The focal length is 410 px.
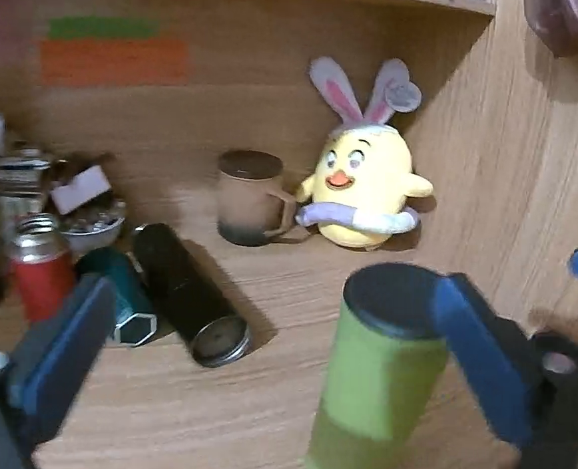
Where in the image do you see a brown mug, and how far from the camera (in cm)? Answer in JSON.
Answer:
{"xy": [253, 197], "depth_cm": 54.1}

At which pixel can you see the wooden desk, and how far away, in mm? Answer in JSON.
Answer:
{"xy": [170, 426], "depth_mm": 308}

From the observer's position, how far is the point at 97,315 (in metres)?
0.098

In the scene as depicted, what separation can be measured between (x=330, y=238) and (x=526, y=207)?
27.9 cm

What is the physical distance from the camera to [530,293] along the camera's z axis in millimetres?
424

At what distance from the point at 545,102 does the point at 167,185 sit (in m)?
0.514

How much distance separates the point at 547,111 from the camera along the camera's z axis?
36.8cm

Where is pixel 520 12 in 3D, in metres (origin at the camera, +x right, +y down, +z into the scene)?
(0.273, -0.243, 0.365)

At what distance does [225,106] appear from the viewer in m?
0.562

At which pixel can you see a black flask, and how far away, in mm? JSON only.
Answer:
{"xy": [193, 293], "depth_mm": 386}

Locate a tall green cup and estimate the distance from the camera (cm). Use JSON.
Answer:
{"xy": [373, 390], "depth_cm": 19.5}

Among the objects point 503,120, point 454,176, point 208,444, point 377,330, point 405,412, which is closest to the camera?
point 377,330

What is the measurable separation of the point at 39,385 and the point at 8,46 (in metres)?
0.525

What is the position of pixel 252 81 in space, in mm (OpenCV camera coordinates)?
(-53, -219, 557)

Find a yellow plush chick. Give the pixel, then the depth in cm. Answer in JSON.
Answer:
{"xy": [359, 193], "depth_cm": 54.2}

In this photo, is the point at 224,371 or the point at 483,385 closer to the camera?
the point at 483,385

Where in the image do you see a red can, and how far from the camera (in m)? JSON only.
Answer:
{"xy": [43, 277], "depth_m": 0.311}

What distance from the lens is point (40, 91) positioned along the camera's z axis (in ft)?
1.459

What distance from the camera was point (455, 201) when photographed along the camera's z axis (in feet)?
1.738

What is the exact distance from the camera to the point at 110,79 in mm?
478

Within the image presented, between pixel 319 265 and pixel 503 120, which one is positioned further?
pixel 319 265

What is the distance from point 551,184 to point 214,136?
45.3 centimetres

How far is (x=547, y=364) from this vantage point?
0.239 feet
